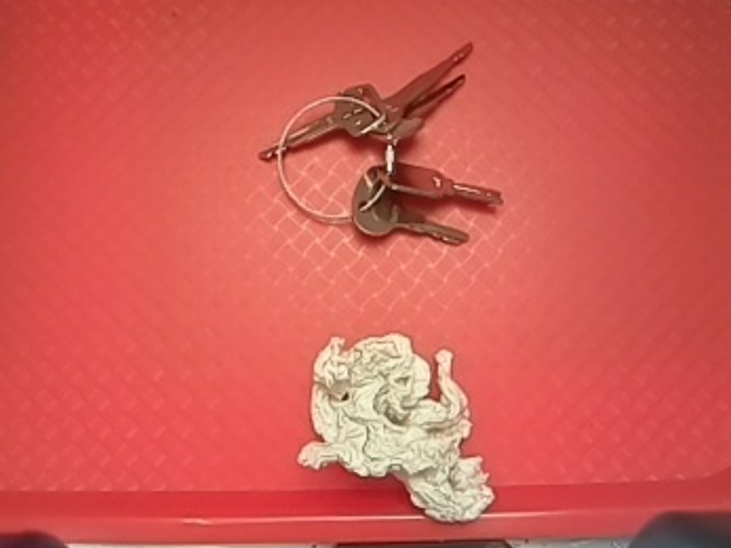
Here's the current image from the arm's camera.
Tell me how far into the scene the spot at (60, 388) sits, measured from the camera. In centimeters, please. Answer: approximately 28.8 centimeters
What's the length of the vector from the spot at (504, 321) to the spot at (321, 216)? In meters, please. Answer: approximately 0.090 meters
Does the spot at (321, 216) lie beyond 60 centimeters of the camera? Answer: no
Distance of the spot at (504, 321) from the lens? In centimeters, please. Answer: approximately 29.5 centimeters
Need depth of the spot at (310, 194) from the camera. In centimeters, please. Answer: approximately 30.3 centimeters
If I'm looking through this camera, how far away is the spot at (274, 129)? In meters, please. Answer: approximately 0.308 meters
